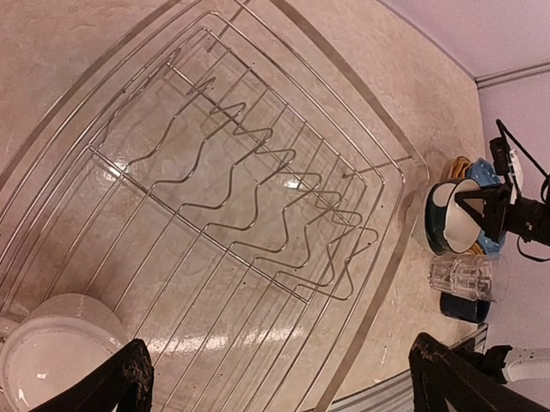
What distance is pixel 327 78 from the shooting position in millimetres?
394

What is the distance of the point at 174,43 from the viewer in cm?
28.5

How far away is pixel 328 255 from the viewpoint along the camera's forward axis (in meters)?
0.380

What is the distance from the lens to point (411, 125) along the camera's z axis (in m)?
0.492

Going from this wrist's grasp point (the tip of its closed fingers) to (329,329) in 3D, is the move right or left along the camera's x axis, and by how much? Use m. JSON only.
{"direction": "right", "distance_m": 0.070}

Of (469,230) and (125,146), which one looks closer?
(125,146)

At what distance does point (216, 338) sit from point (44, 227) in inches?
8.14

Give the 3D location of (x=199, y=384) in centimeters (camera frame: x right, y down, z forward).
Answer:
(-8.3, 19.3, 28.5)

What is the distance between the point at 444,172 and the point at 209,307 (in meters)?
0.512

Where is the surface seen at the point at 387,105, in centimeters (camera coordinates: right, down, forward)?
(18.3, -16.7, 45.9)

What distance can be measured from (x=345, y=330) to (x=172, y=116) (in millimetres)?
349

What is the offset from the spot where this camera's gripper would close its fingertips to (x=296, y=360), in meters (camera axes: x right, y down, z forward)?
(0.025, 0.144, 0.255)

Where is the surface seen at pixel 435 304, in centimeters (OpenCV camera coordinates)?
(31.3, 19.2, 52.1)

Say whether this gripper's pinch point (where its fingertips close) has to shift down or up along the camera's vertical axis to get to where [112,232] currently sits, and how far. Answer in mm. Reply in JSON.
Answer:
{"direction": "up", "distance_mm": 27}

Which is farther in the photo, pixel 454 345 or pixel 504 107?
pixel 504 107

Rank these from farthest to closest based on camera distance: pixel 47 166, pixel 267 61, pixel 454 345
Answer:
pixel 454 345 → pixel 267 61 → pixel 47 166

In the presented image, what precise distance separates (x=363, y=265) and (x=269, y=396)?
0.718 ft

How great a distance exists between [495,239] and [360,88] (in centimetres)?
30.5

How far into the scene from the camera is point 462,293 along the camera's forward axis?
0.448 meters

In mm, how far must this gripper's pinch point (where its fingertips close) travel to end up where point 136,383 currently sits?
50

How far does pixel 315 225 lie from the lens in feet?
1.215

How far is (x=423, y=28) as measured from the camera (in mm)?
571

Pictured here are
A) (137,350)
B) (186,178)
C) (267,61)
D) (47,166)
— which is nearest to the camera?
(137,350)

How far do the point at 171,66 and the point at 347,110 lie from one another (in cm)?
24.6

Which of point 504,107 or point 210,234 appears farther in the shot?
point 504,107

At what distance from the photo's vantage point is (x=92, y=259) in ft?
0.790

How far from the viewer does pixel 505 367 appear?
438 millimetres
